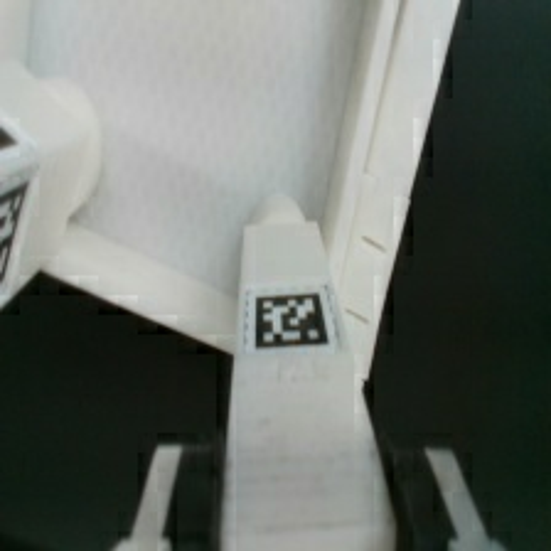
Query: Can you tell how far the panel seen at (198, 136) is from the camera in millimeters? Answer in JSON.
Result: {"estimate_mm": 187}
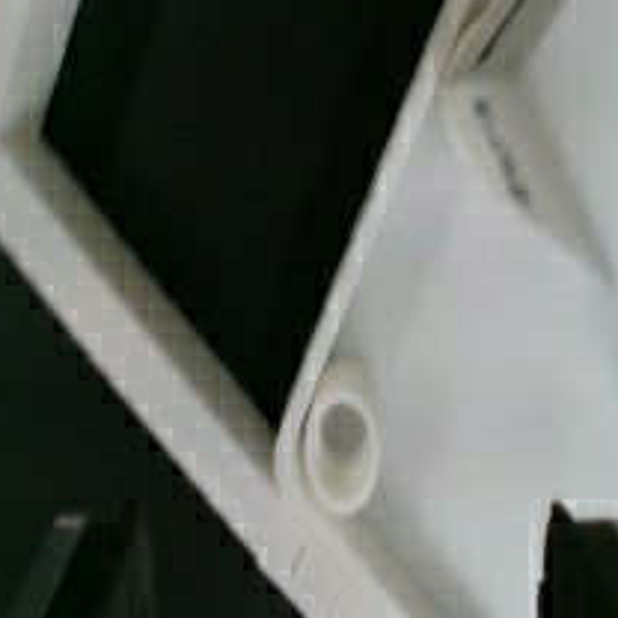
Query: Can you tell how far the panel seen at (488, 363) is from the camera in millimeters? Answer in JSON.
Result: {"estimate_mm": 221}
